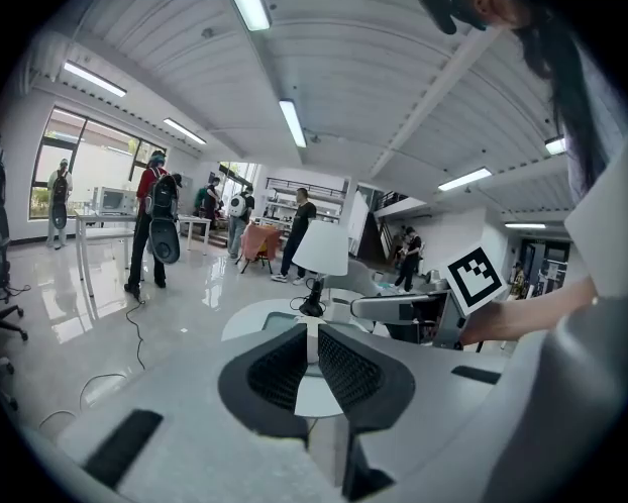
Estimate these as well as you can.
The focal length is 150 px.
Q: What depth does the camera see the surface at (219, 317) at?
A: Roughly 130.3 centimetres from the viewpoint.
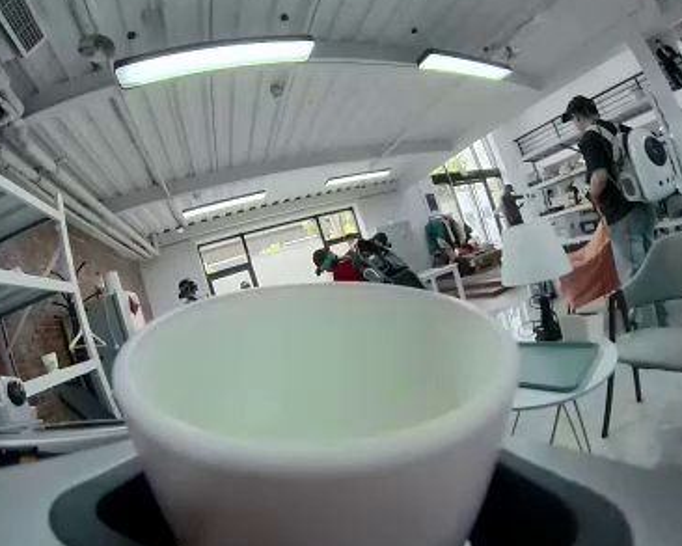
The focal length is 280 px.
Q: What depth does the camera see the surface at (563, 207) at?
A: Roughly 314.1 centimetres from the viewpoint.
